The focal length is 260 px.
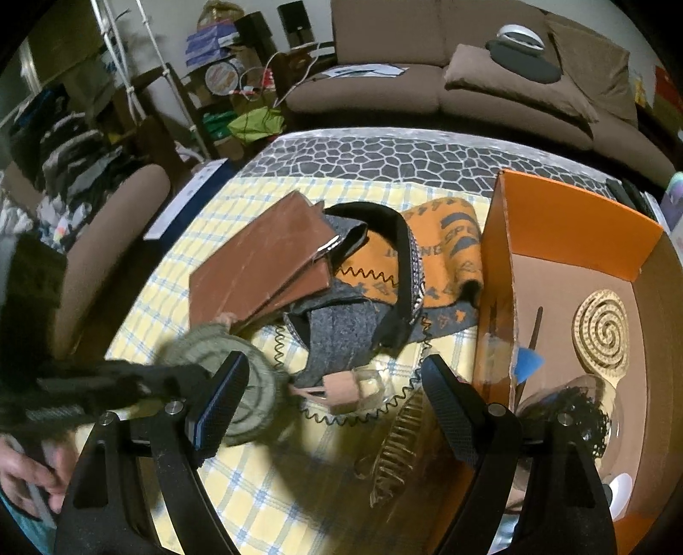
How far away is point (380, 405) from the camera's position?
18.1cm

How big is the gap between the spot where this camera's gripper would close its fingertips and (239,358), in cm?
4.9

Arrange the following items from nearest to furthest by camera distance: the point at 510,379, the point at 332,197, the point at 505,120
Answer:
1. the point at 510,379
2. the point at 332,197
3. the point at 505,120

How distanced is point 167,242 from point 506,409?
82.7 centimetres

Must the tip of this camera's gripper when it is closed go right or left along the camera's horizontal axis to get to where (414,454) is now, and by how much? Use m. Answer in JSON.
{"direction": "right", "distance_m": 0.044}

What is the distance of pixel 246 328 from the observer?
9.35 inches

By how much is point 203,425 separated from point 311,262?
0.505ft

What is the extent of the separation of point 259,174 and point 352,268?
310mm

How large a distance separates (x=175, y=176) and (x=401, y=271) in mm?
892

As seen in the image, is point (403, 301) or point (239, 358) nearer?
point (239, 358)

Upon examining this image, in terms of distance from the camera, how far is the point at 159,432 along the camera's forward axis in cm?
5.7

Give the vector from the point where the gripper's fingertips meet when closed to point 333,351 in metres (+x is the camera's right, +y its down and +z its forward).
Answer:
(-0.003, 0.011, 0.051)

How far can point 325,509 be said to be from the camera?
0.141 m

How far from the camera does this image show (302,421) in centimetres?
18.6

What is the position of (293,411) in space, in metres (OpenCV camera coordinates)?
(-0.034, 0.103, 0.192)

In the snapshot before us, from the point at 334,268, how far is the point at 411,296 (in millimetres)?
71

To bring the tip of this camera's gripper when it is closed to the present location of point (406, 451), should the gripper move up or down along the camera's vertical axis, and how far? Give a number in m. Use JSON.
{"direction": "down", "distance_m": 0.060}

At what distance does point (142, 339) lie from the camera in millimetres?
267

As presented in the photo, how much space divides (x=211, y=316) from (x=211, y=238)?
155 millimetres

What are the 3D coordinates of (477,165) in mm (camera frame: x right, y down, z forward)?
(219, -183, 334)

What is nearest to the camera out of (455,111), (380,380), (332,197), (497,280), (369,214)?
(497,280)

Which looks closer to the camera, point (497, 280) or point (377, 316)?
point (497, 280)

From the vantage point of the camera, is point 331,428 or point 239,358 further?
point 331,428

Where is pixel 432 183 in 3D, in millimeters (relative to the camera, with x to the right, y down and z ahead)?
(131, -135, 322)

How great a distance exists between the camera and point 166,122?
3.699 feet

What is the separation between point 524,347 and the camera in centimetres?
17.4

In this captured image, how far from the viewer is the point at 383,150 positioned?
1.296ft
